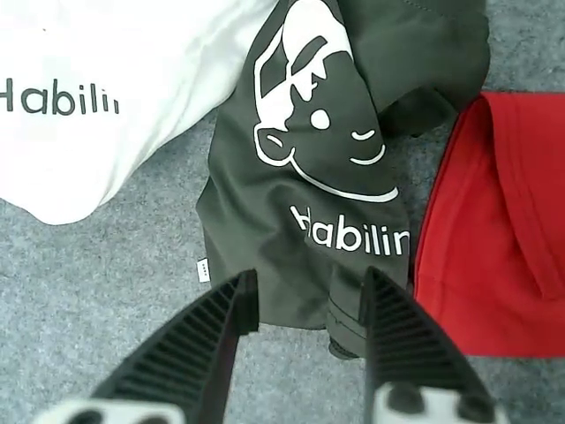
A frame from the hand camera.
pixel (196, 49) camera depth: 215 mm
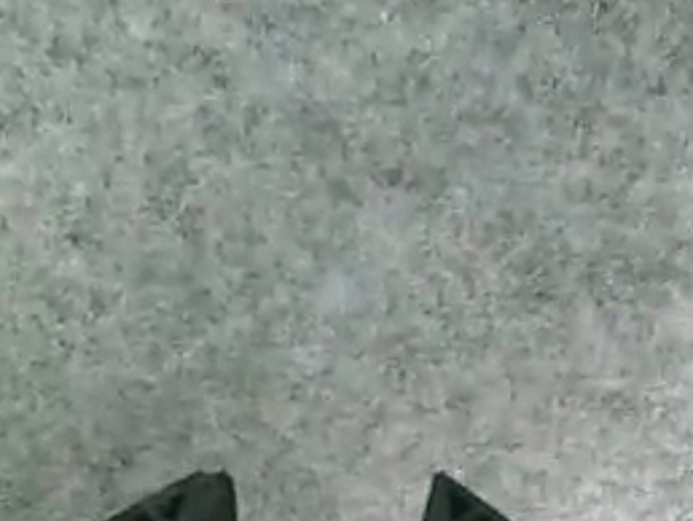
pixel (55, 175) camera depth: 208 mm
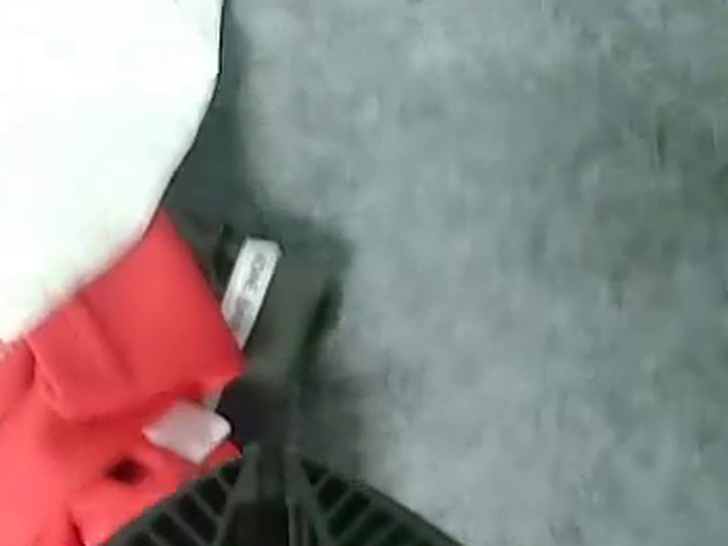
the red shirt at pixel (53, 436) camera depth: 186 mm
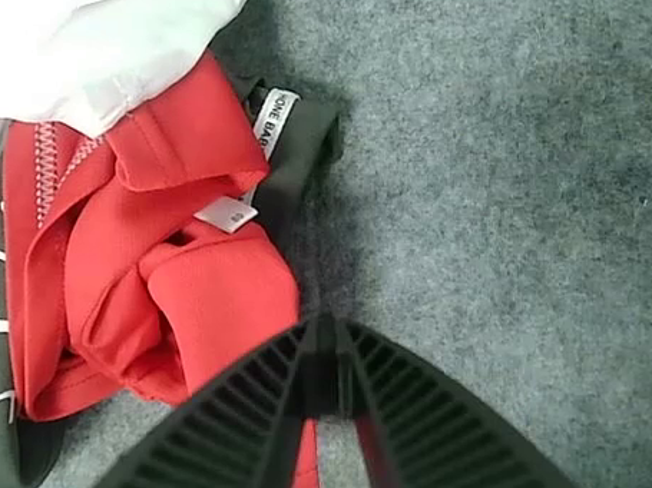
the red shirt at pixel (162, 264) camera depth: 182 mm
